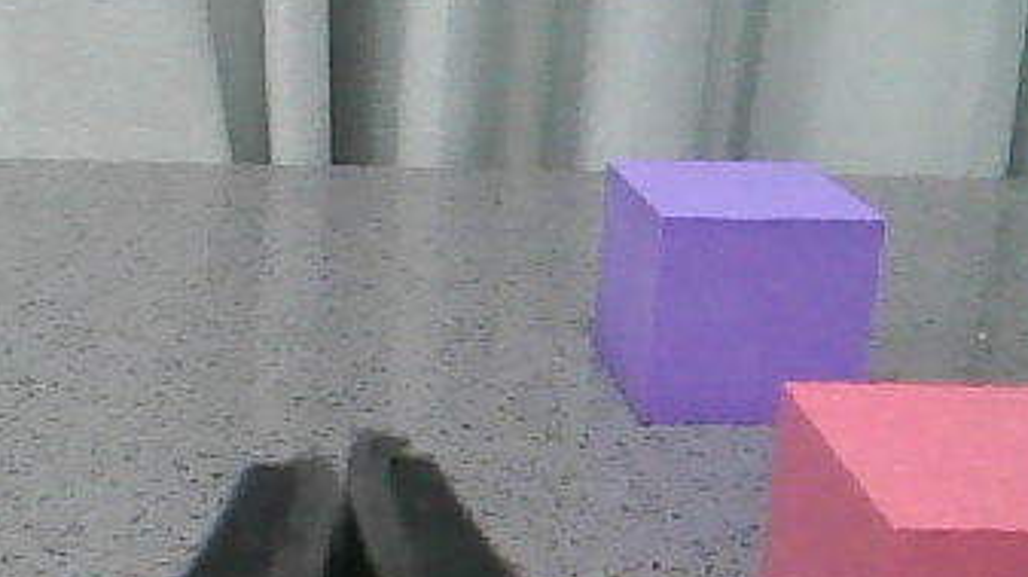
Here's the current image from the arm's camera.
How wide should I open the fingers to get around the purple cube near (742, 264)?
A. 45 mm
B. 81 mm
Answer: B
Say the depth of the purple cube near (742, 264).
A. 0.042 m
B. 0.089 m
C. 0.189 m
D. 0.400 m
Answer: D
